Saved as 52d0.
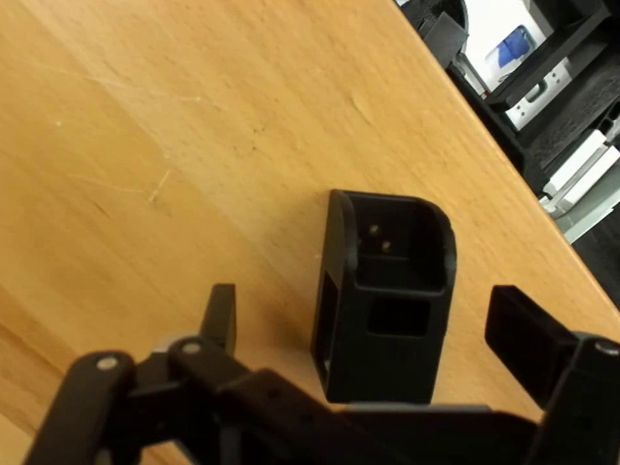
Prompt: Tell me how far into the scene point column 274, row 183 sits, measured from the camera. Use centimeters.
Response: 21.3 cm

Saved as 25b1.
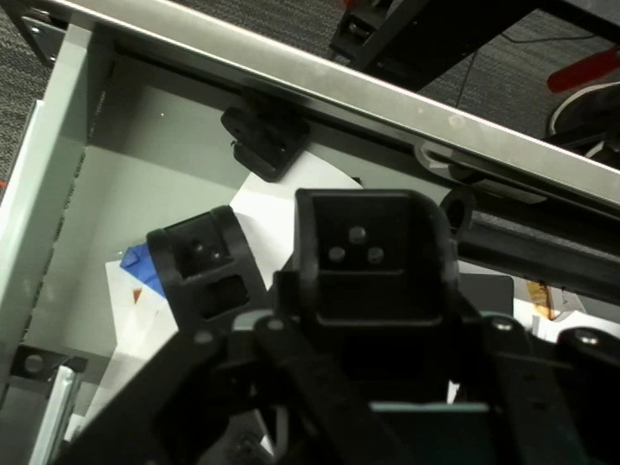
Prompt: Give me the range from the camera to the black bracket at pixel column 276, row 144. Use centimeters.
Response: 26.4 cm

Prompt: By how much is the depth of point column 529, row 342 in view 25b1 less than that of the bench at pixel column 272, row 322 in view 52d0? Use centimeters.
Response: 10.5 cm

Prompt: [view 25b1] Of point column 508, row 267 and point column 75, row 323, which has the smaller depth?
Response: point column 75, row 323

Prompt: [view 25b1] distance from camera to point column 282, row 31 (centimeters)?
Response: 102.6 cm

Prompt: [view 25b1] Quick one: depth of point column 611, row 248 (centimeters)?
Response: 28.7 cm

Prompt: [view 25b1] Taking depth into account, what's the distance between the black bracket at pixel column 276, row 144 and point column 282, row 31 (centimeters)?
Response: 85.6 cm

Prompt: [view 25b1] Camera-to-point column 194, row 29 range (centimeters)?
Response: 19.6 cm

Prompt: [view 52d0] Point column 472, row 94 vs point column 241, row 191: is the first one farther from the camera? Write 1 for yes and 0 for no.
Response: 1

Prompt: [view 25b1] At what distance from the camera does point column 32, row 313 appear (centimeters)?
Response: 23.6 cm

